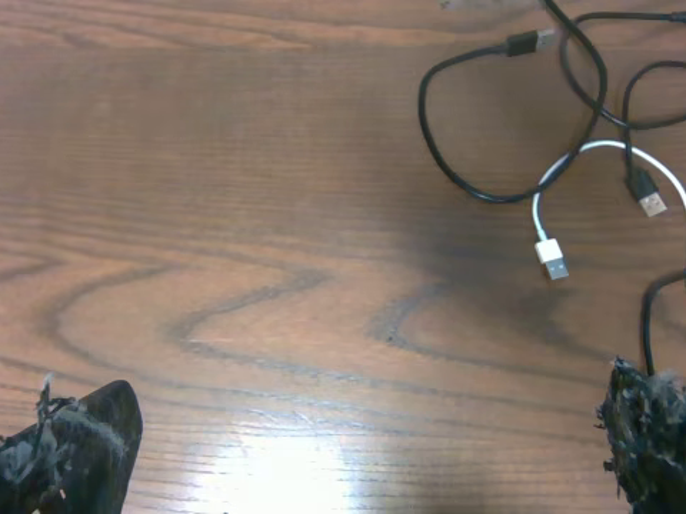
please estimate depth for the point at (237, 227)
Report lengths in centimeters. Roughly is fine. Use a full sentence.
The distance from the camera to the point at (237, 227) is 33 cm.

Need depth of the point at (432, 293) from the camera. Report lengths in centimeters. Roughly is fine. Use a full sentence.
The estimated depth of the point at (432, 293) from the camera is 30 cm.

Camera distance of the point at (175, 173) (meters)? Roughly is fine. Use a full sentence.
The range from the camera to the point at (175, 173) is 0.34 m.

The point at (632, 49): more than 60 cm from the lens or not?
Nope

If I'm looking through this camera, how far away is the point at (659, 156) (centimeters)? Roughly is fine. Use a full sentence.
The camera sees the point at (659, 156) at a depth of 31 cm.

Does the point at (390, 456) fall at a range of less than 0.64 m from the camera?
Yep

